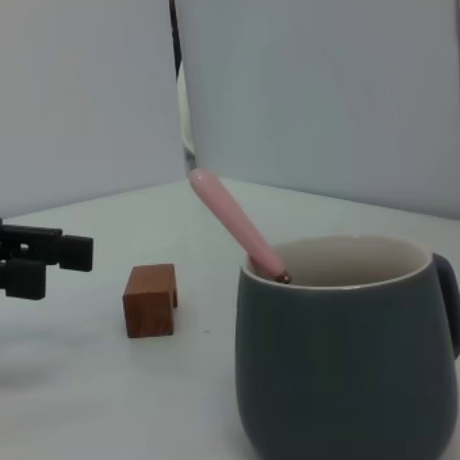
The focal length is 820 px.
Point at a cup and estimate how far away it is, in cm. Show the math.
Position in the image: (349, 349)
Edges: (236, 362), (453, 362)
Size in the image = 453 − 236 = 217 px
Actual size ≈ 8.9 cm
Distance = focal length × actual size / size in the image = 820 × 8.9 / 217 = 33.6 cm
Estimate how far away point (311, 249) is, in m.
0.383
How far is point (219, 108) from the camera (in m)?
0.968
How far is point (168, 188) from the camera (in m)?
0.979
